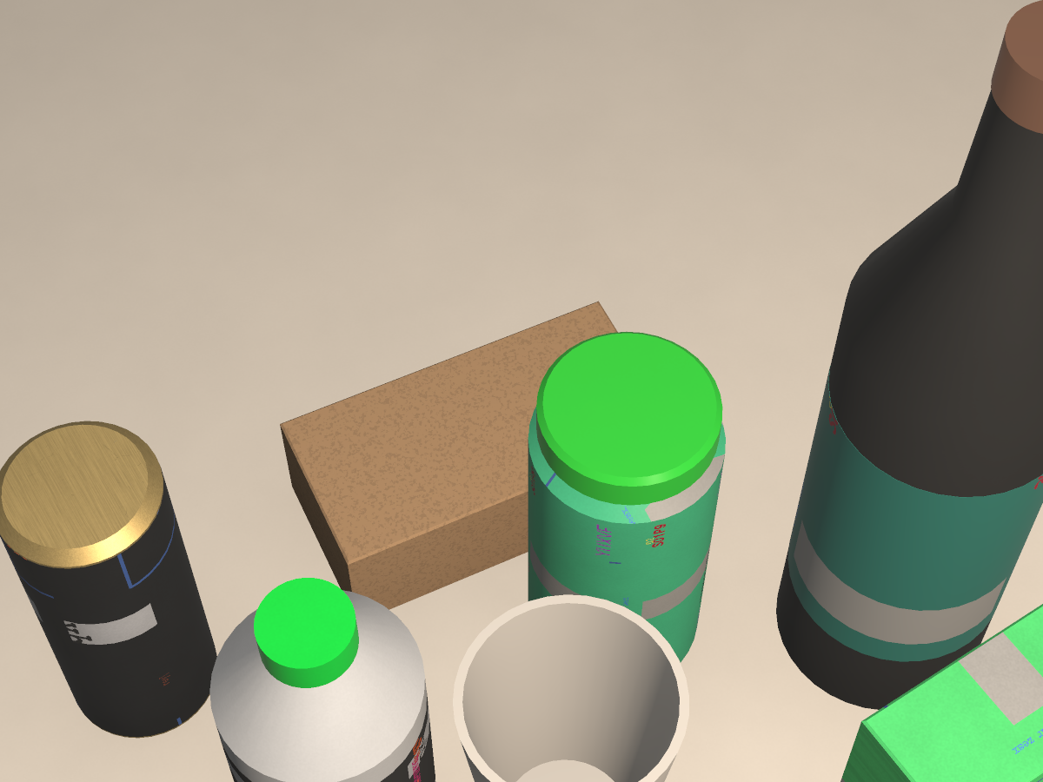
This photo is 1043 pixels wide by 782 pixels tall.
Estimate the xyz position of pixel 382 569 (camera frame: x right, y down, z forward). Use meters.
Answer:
(-0.050, 0.064, 0.685)

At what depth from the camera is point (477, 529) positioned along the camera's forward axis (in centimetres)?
69.3

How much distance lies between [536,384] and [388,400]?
0.184ft

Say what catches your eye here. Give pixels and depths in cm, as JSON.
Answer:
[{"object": "can", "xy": [108, 575], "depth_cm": 58.4}, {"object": "bottle", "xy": [322, 691], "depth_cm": 56.4}]

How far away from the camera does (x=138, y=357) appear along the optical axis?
0.777 meters

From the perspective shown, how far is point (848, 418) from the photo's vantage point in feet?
1.870

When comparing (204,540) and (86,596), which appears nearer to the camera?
(86,596)

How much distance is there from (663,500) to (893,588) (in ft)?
0.292

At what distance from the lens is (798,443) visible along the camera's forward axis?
2.471ft

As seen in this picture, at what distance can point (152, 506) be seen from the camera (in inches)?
23.02

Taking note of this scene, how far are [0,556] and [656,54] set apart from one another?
1.218 feet

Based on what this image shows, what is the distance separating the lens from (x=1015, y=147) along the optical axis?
475mm

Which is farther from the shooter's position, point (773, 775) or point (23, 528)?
point (773, 775)

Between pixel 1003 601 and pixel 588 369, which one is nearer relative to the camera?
pixel 588 369

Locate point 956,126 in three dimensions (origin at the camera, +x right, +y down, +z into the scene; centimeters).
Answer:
(19.4, -11.8, 84.8)

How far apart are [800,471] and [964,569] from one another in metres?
0.149

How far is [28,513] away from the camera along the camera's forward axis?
58.1cm

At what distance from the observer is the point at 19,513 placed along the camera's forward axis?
58.1cm
